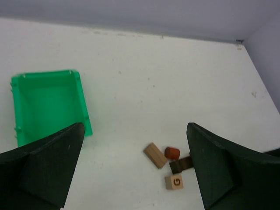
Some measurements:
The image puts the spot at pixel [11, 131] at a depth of 33.8 cm.
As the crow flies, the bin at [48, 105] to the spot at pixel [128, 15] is 38.9 cm.
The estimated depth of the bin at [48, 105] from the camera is 38.0 cm.
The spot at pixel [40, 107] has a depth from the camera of 37.2 cm.
